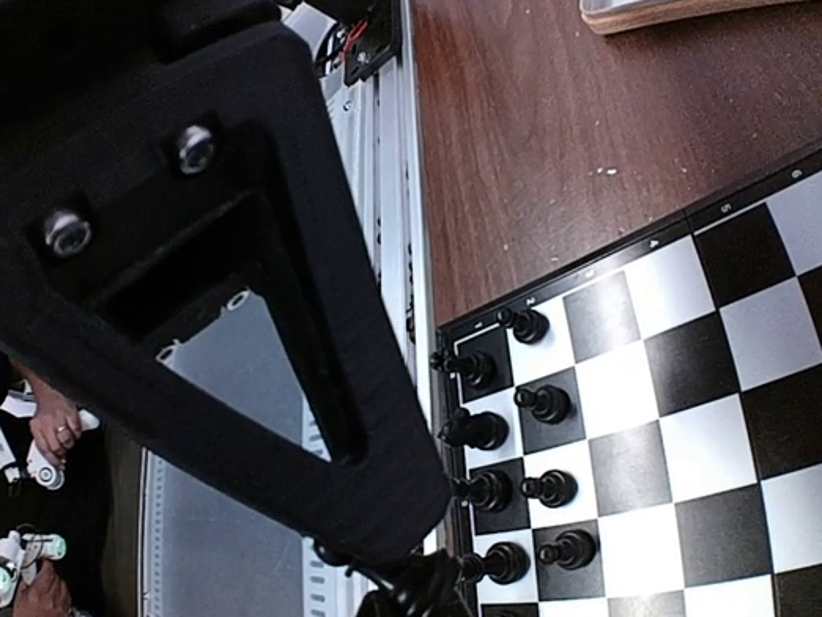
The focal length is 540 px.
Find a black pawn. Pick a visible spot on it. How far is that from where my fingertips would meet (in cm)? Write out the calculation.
Where the fingertips would meet: at (413, 611), depth ≈ 9.2 cm
Black pawn: at (556, 487), depth ≈ 19.7 cm
Ahead = object depth - fingertip depth = 19.7 - 9.2 = 10.5 cm
Right of the fingertips ≈ 5.8 cm
Down from the fingertips ≈ 0.9 cm
Distance = √(ahead² + right² + down²) = √(10.5² + 5.8² + 0.9²) = 12.0 cm
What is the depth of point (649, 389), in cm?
18.4
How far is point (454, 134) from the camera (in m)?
0.334
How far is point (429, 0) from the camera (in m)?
0.402
